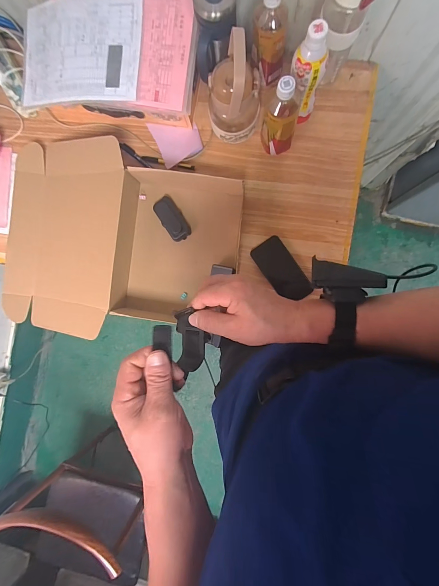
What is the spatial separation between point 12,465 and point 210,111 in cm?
166.5

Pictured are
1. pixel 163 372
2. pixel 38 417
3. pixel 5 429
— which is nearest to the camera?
pixel 163 372

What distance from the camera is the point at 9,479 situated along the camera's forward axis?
1271 millimetres

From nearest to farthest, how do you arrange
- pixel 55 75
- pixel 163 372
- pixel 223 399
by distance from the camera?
pixel 163 372 < pixel 223 399 < pixel 55 75

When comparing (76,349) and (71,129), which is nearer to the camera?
(71,129)

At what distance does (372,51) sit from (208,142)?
1.335 feet

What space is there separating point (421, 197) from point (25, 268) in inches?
55.37

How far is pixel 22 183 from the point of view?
717mm

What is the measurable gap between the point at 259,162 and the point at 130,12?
0.39m

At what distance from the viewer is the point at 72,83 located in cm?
60.2

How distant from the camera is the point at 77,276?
67.1 centimetres

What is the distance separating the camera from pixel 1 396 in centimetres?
117.9

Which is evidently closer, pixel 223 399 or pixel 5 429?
pixel 223 399

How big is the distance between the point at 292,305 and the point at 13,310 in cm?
72.6

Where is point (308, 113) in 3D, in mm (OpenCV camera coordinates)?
(198, -399, 617)

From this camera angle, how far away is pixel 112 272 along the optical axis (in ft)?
2.04

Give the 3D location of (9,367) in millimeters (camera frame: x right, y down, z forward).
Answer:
(-925, 326, 1221)

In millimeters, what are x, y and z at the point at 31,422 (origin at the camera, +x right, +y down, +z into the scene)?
(-938, 645, 1387)

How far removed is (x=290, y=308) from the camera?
0.32 meters

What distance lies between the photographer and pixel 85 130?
70.6 centimetres

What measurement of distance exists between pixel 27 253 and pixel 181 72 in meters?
0.57

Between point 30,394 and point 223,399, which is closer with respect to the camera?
point 223,399

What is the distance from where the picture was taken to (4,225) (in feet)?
2.35
